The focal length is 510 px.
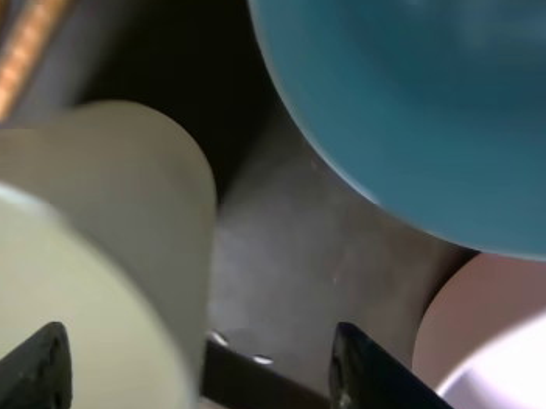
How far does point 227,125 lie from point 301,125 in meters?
0.054

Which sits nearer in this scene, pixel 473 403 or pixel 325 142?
pixel 325 142

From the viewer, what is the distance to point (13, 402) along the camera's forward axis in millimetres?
59

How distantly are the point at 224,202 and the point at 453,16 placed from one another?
81mm

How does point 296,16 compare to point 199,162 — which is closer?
point 296,16

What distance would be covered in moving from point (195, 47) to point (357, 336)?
3.49 inches

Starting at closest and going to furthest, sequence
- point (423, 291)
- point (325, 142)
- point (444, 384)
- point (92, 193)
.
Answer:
point (92, 193), point (325, 142), point (444, 384), point (423, 291)

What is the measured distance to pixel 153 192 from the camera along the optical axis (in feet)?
0.335

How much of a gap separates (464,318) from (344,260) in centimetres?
3.9

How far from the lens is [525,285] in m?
0.129

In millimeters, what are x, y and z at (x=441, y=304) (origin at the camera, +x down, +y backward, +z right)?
(29, -160, 49)

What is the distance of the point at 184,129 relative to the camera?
14.8cm

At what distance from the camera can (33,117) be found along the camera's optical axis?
0.148 m

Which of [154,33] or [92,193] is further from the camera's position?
[154,33]

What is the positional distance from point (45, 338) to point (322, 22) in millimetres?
91

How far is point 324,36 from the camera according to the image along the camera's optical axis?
0.119 m

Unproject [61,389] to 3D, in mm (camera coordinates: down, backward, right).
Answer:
(27, -72, -31)

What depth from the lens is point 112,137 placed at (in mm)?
110

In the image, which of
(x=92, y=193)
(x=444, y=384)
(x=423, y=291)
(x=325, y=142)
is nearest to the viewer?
(x=92, y=193)

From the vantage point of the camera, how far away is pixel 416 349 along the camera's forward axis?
168 millimetres

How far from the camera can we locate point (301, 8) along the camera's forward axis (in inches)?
4.33

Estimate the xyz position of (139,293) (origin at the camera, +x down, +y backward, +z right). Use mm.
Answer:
(13, -75, -20)

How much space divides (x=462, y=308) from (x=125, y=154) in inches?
3.87
